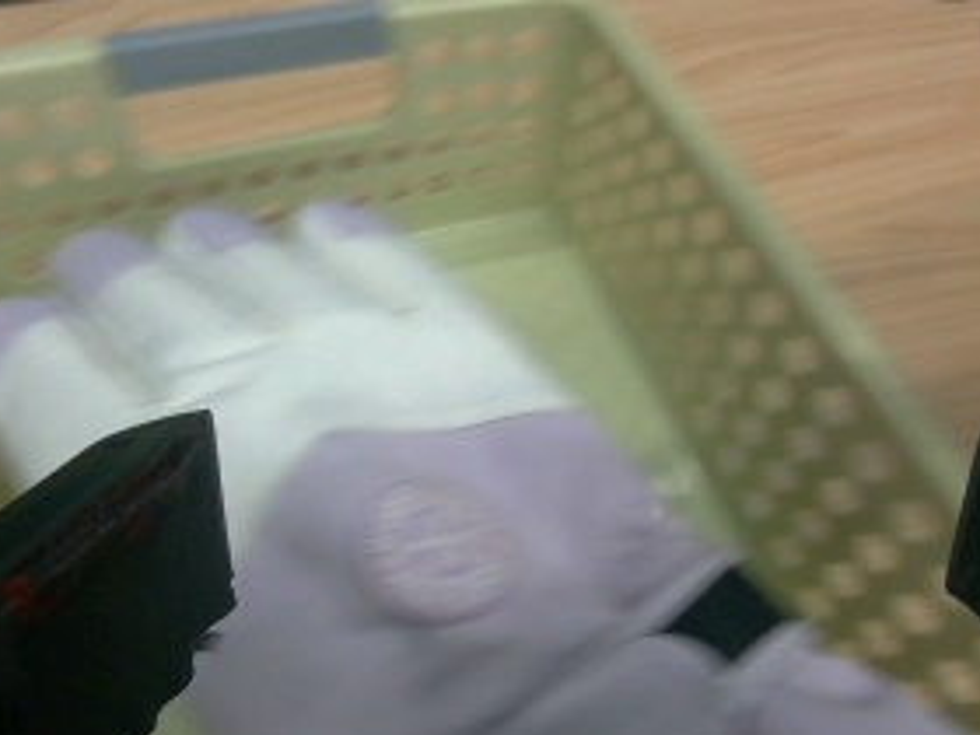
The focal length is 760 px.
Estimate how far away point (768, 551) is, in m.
0.21
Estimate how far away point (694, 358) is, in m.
0.22
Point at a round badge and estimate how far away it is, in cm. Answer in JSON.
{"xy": [442, 558], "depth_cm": 13.8}
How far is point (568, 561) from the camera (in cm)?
15.0
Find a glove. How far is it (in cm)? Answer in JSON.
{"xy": [442, 691], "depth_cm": 12.9}
